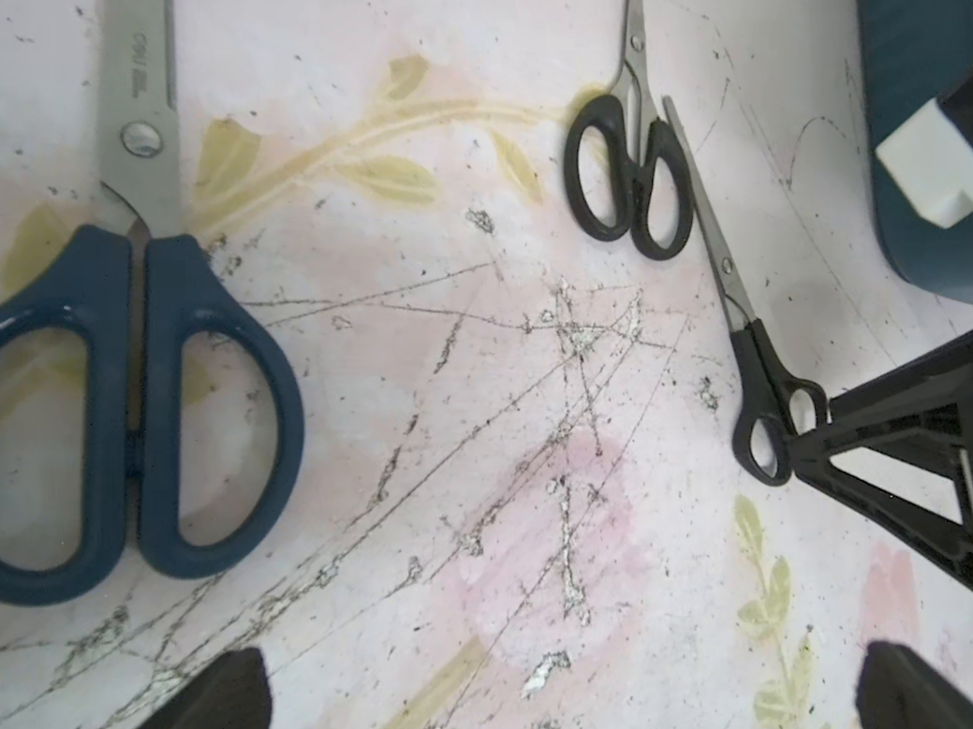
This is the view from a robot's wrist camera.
Input: Report the horizontal and vertical correction that brings the gripper in line with the dark blue-handled scissors @ (79, 298). [cm] Digits only. Count right and down as positive.
Output: [-9.8, -3.6]
Input: if the hand moves 10 centimeters straight ahead, does it still fall short of the dark blue-handled scissors @ (79, 298)
True or false?
Output: false
